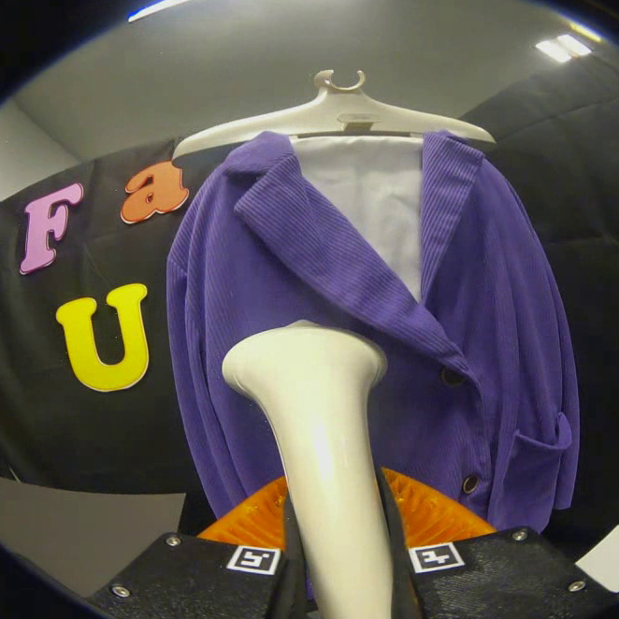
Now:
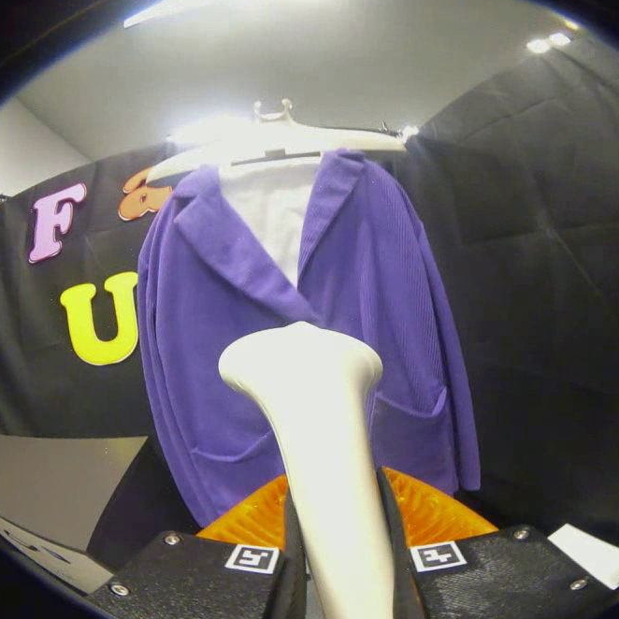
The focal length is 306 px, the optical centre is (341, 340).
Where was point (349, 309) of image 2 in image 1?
[482, 332]
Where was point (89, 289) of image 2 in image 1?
[89, 304]
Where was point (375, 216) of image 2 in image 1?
[497, 216]
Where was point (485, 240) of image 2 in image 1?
hidden
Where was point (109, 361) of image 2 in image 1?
[117, 387]
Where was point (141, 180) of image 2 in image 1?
[148, 176]
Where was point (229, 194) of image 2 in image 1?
[308, 173]
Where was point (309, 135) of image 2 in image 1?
[389, 112]
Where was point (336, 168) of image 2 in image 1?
[449, 152]
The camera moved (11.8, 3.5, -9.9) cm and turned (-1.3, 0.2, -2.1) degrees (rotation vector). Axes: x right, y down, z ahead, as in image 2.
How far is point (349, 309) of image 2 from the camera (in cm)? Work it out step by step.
In image 1: (482, 332)
Lens distortion: too large to triangulate
Depth by eye ≈ 35.5 cm
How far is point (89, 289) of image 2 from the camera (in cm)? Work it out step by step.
In image 1: (89, 304)
Lens distortion: too large to triangulate
Depth by eye ≈ 74.3 cm
